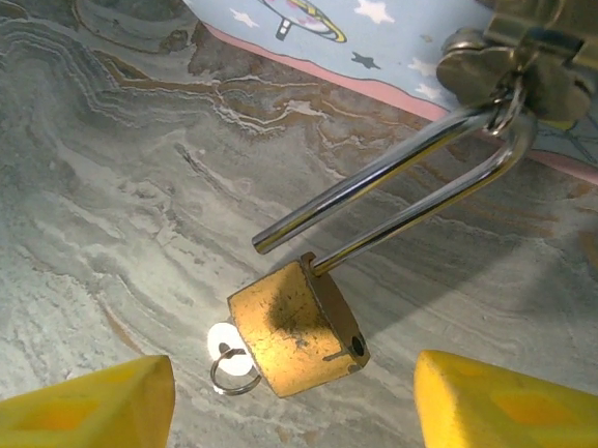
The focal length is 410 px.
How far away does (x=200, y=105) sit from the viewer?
11.9 centimetres

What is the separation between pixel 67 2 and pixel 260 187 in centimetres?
9.1

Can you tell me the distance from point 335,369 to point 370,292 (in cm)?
2.4

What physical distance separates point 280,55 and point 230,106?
0.021 metres

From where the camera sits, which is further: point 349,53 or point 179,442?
point 179,442

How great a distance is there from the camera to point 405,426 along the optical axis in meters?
0.106

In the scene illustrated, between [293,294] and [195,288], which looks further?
[195,288]

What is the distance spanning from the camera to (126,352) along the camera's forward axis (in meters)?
0.123

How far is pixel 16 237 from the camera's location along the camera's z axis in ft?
0.435

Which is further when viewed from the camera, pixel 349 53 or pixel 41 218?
pixel 41 218

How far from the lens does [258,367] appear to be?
0.100 metres

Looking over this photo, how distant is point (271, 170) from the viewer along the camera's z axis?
0.375 feet

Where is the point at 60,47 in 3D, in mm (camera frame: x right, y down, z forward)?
(-78, -58, 130)

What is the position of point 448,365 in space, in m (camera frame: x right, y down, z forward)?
(0.030, 0.029, 0.083)

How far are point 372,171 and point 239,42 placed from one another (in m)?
0.067

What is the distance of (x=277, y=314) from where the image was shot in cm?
9.7

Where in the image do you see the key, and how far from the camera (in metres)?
(225, 342), 0.116 metres

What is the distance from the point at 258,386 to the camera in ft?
0.375
